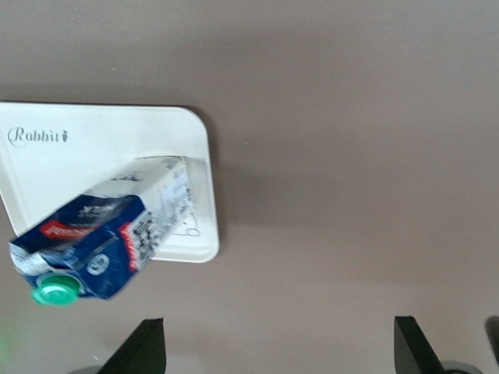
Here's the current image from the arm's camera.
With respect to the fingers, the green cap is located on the left.
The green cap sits thirty-one centimetres from the camera.
